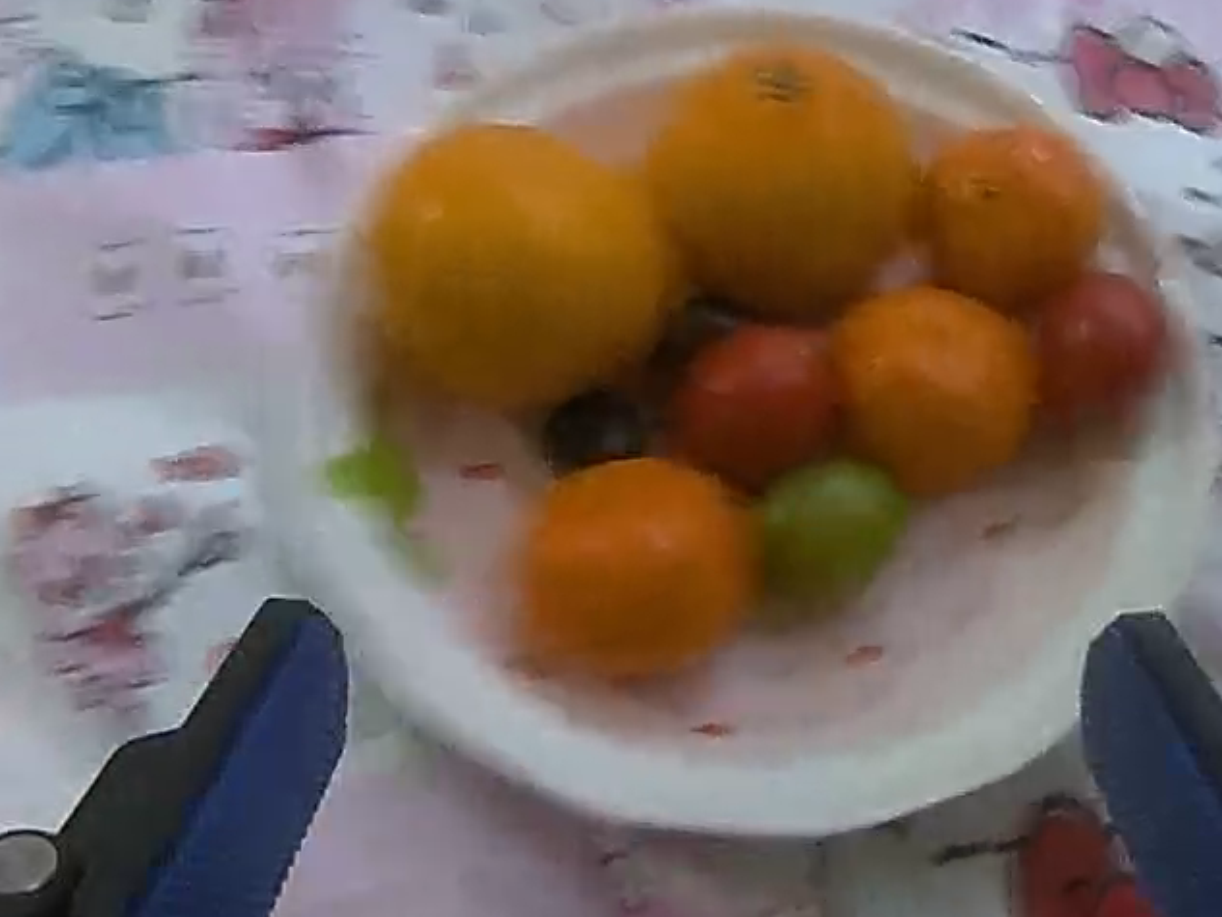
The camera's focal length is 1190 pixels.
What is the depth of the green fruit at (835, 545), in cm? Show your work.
Real size: about 2.9 cm
Endpoints: (828, 462), (841, 604)
Size in pixels = sqrt((841 - 828)^2 + (604 - 462)^2) = 143 px
Depth = focal length * real size / size in pixels = 1190 * 2.9 / 143 = 24.1 cm
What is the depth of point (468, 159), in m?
0.23
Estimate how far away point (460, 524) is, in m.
0.24
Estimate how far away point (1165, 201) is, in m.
0.28
